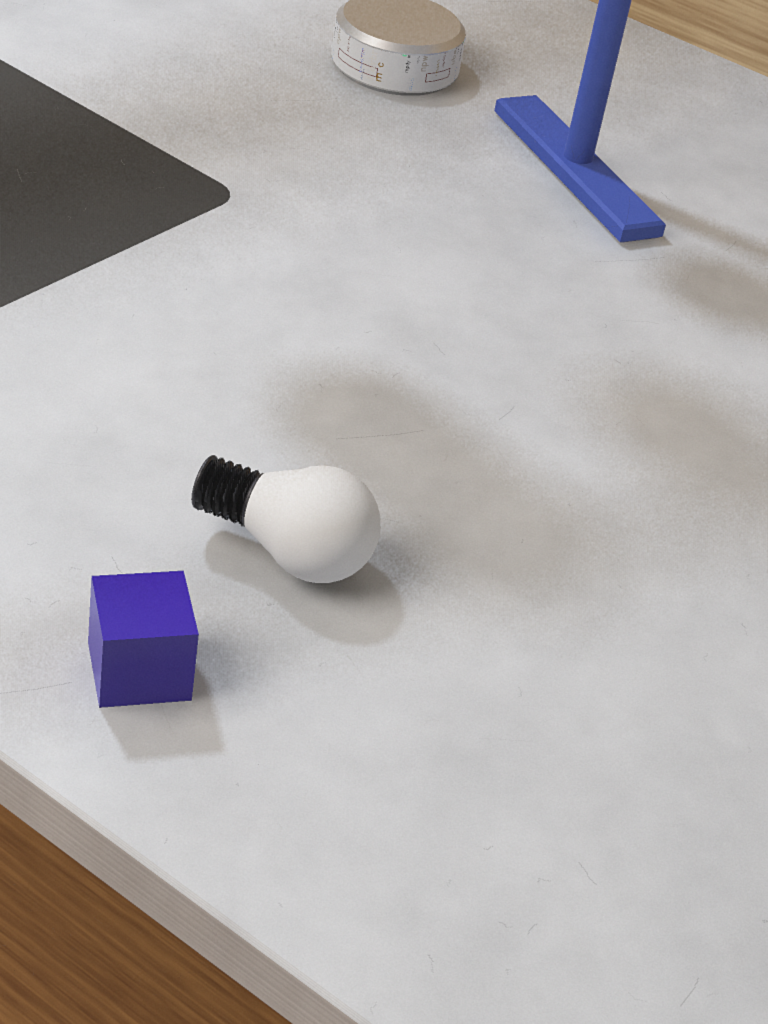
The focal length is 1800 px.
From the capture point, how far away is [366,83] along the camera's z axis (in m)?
1.15

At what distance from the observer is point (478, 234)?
103.4 cm

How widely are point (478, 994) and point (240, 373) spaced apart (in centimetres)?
37.2

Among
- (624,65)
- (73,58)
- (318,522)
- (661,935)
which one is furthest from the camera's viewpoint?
(624,65)

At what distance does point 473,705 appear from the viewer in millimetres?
741

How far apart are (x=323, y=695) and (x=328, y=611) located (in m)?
0.05

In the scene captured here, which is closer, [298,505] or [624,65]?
[298,505]

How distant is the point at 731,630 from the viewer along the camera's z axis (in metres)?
0.80

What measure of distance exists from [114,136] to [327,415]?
0.929ft

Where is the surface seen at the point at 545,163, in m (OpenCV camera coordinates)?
(0.099, -0.215, 1.105)

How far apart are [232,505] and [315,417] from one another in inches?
4.55

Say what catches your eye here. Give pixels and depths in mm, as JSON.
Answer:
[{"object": "bulb", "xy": [296, 515], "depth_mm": 753}]

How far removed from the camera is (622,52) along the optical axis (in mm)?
1253

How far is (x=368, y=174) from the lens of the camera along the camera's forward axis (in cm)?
106.9

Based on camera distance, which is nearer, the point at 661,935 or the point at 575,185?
the point at 661,935

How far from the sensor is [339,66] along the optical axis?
1.16 meters

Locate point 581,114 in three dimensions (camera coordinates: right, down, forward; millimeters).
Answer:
(118, -237, 1072)

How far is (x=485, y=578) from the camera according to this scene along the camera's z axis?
80.3cm
